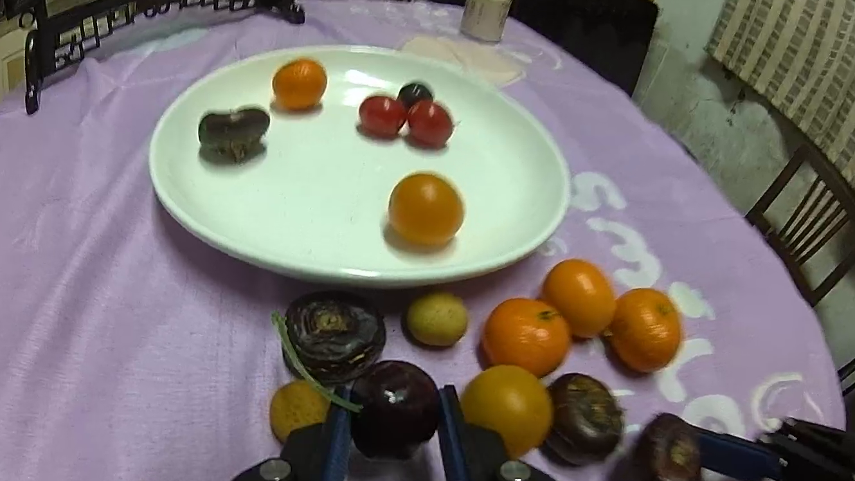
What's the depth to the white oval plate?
About 18.9 cm.
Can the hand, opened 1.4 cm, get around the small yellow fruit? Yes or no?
No.
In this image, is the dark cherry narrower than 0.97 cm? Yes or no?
No.
